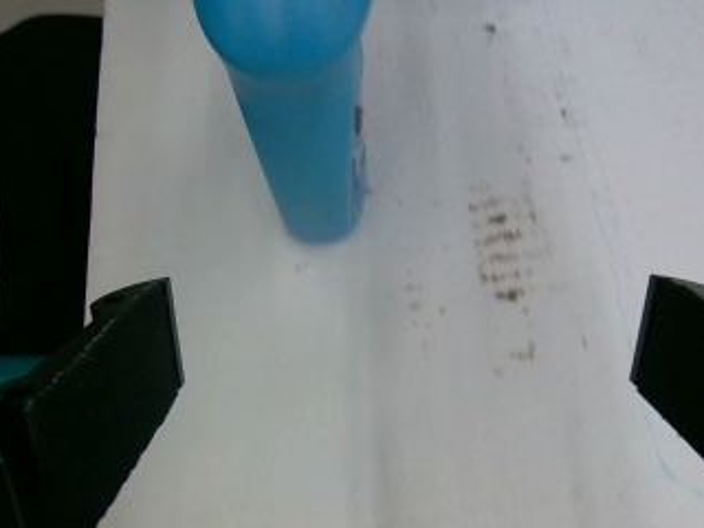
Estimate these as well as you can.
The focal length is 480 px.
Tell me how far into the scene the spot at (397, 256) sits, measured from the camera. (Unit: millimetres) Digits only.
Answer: 275
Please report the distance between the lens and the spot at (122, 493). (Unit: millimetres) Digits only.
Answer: 242
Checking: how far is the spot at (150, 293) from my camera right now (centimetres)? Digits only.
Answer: 8.7
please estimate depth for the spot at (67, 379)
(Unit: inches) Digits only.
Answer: 2.5
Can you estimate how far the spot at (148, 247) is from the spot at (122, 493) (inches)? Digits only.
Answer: 5.2
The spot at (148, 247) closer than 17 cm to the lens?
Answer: No.
